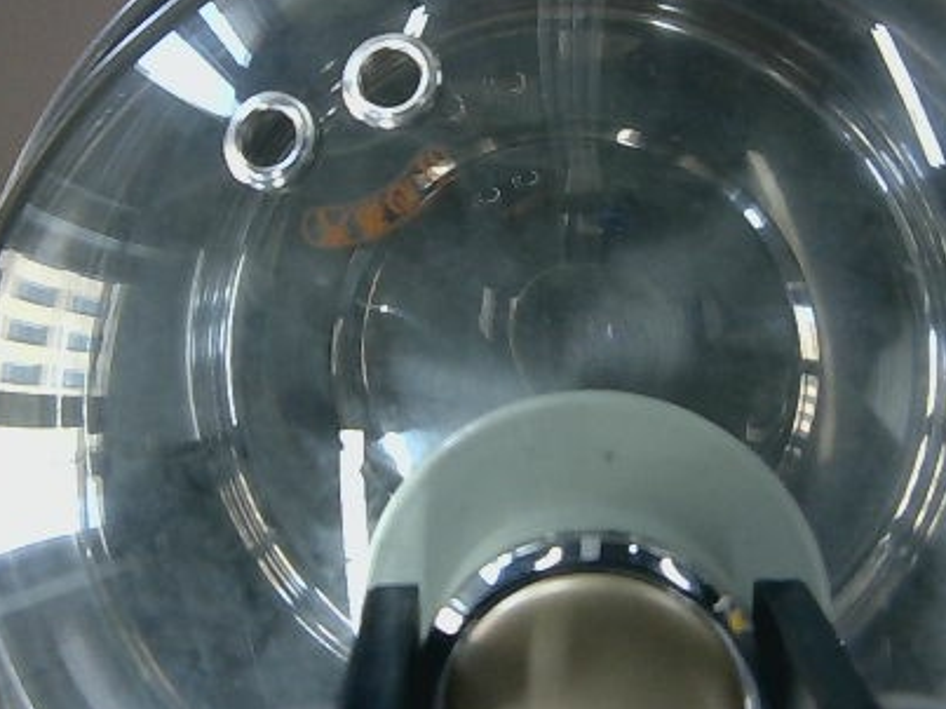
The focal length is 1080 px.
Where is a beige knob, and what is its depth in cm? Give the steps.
Position in the image: (595, 691)
Endpoints: (444, 690), (745, 690)
Span in the image = 745 - 444 = 301 px
True span ≈ 3.7 cm
Depth = focal length × true span / span in the image = 1080 × 3.7 / 301 = 13.3 cm
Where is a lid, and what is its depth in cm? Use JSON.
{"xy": [381, 196], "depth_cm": 23.5}
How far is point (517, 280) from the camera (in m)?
0.242
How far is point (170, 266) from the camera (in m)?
0.219
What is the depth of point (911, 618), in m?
0.229
